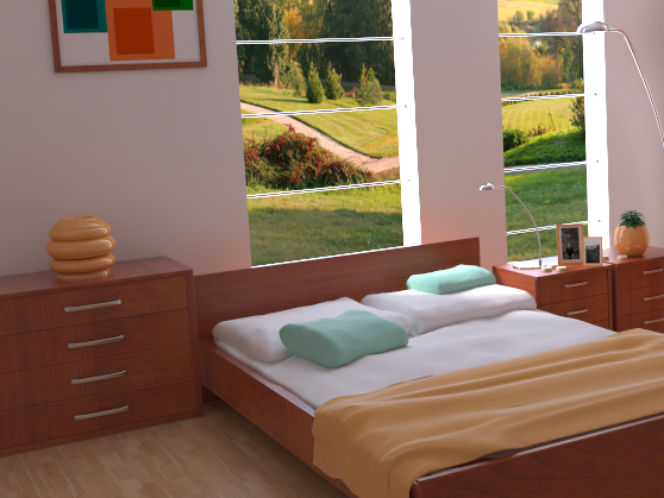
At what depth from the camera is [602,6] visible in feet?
18.3

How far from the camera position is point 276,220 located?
7191 millimetres

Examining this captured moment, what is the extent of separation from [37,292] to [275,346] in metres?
0.92

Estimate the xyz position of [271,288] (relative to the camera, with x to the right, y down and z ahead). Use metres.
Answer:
(-0.26, 0.17, 4.71)

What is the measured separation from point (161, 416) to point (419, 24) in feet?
7.28

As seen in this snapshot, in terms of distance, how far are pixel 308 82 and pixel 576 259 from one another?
2.80m

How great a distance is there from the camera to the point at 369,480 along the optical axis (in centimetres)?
309

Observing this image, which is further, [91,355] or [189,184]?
[189,184]

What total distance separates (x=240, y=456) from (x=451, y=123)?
6.96 feet

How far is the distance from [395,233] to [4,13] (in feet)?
12.0

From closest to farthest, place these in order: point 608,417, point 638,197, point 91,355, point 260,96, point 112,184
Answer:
point 608,417, point 91,355, point 112,184, point 638,197, point 260,96

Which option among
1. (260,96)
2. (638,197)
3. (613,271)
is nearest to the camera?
(613,271)

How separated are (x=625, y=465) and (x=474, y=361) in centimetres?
84

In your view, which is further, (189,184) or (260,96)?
(260,96)

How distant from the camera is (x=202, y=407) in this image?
4477 mm

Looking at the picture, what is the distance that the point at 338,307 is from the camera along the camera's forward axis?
14.9 feet

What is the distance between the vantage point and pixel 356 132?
7.29 meters

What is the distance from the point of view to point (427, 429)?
3.13 metres

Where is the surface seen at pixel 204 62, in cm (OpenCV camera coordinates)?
(-56, -83, 470)

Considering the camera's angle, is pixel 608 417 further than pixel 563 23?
No

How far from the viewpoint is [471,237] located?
17.7ft

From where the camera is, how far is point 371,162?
7.34 m

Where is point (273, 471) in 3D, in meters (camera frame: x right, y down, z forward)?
(-0.20, 0.78, 3.80)
